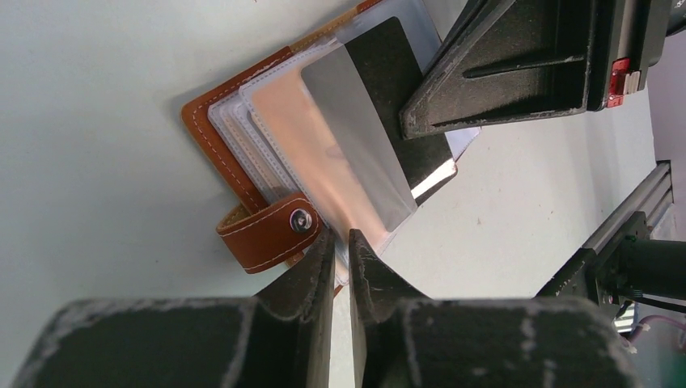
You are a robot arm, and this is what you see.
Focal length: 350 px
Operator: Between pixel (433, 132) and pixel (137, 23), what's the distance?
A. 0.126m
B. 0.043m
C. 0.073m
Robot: A
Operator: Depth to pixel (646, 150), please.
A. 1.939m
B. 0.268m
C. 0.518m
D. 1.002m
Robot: C
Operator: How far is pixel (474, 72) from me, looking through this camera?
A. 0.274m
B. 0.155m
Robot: B
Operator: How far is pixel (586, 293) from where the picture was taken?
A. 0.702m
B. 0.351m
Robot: B
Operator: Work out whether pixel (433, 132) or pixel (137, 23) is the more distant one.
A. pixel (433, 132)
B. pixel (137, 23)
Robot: A
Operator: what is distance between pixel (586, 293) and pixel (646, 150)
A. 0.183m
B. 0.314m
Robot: B
